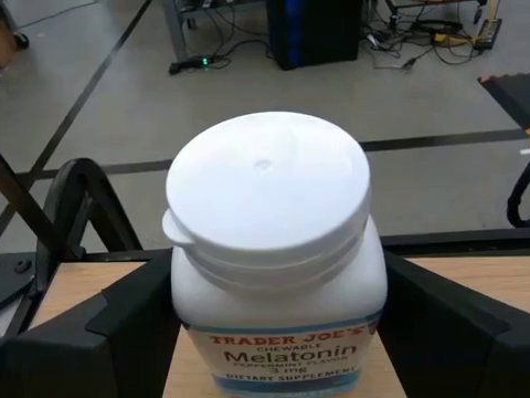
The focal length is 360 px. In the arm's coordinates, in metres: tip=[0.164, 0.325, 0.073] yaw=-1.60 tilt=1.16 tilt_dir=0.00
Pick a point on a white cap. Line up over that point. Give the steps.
White cap: pixel (267, 186)
Where the gripper would land: (270, 265)
Error right in the picture ≈ 0.000 m
Error up in the picture ≈ -0.015 m (as if seen from straight overhead; perspective puts the point's pixel above the landing spot)
Picture right, in the arm's axes = (cos(yaw), sin(yaw)) = (cos(-1.60), sin(-1.60)) = (-0.029, -1.000)
Picture up, in the arm's axes = (-sin(yaw), cos(yaw)) = (1.000, -0.029)
Move = error right × picture right + error up × picture up = 0.000 × (-0.029, -1.000) + (-0.015) × (1.000, -0.029) = (-0.015, 0.000) m
Target = tip + move = (0.164, 0.325) + (-0.015, 0.000) = (0.149, 0.325) m
Distance to move = √((-0.015)² + 0.000²) = 0.015 m
Lined up before the move (within 0.02 m)? 0.015 < 0.02, so yes
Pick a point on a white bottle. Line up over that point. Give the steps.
White bottle: pixel (279, 271)
Where the gripper would land: (270, 265)
Error right in the picture ≈ 0.002 m
Error up in the picture ≈ -0.027 m
Picture right, in the arm's axes = (cos(yaw), sin(yaw)) = (cos(-1.60), sin(-1.60)) = (-0.029, -1.000)
Picture up, in the arm's axes = (-sin(yaw), cos(yaw)) = (1.000, -0.029)
Move = error right × picture right + error up × picture up = 0.002 × (-0.029, -1.000) + (-0.027) × (1.000, -0.029) = (-0.027, -0.001) m
Target = tip + move = (0.164, 0.325) + (-0.027, -0.001) = (0.137, 0.324) m
Distance to move = √((-0.027)² + (-0.001)²) = 0.027 m
Lined up before the move (within 0.02 m)? 0.027 ≥ 0.02, so no
